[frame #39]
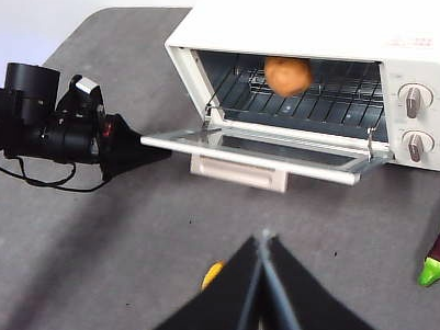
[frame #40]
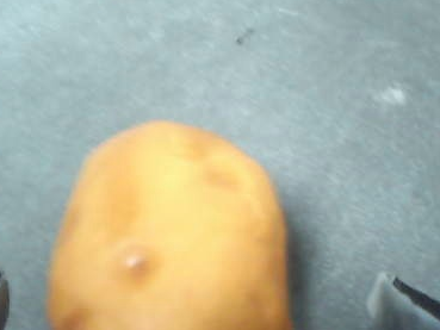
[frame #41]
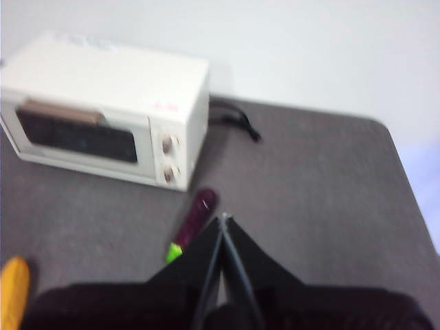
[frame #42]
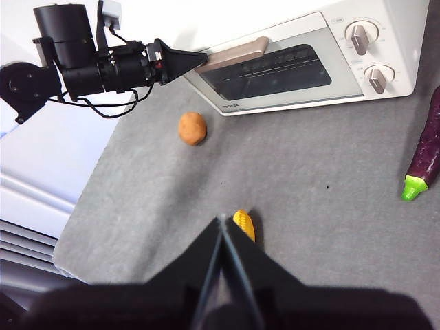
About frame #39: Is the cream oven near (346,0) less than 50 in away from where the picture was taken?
Yes.

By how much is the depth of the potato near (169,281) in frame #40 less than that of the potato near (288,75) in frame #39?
19.9 in.

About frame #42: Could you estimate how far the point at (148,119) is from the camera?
36.1 in.

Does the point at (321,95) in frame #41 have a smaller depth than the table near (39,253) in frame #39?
No.

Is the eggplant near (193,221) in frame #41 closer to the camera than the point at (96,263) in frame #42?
Yes.

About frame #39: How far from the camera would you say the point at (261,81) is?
30.3 in.

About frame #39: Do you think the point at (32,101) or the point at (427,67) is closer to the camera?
The point at (427,67).

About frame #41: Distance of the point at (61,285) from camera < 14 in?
No.

